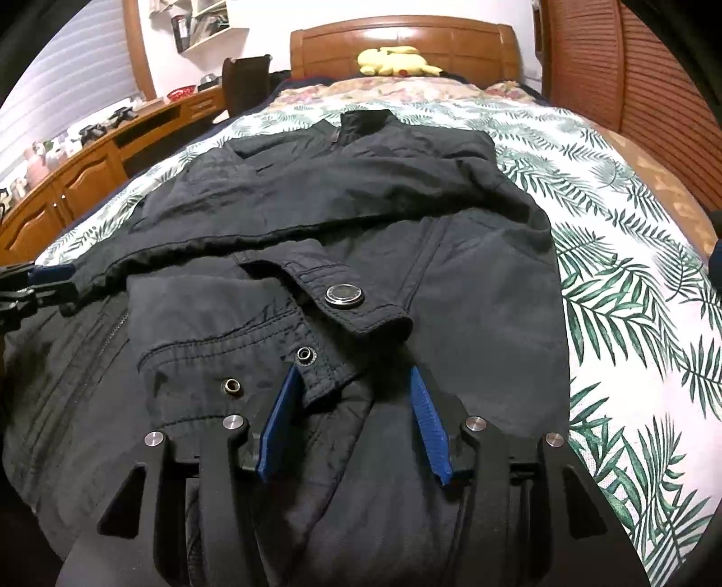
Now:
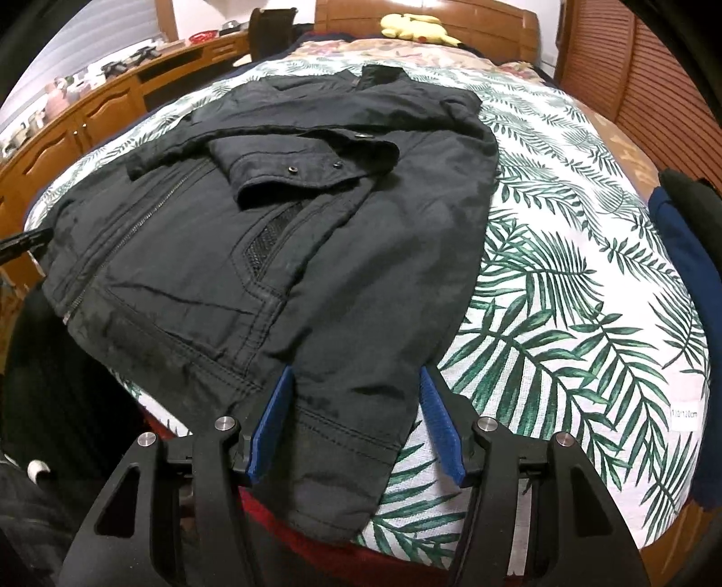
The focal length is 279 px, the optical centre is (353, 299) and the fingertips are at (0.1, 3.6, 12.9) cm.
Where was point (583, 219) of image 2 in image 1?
[656, 315]
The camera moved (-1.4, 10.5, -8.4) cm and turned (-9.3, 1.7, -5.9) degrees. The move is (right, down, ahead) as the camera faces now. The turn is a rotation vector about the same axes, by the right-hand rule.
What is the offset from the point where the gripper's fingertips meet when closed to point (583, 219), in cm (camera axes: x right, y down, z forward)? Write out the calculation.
Same point in image 1: (656, 315)
Lens distortion: too large to triangulate
Estimated depth: about 19.5 cm
Right of the camera: about 22.6 cm
Down from the camera: about -7.9 cm
From the fingertips = (right, down, depth) - fingertips = (22.6, -7.9, 19.5) - (0.1, 3.6, 12.9) = (22.5, -11.5, 6.6) cm
Between the fingers? no
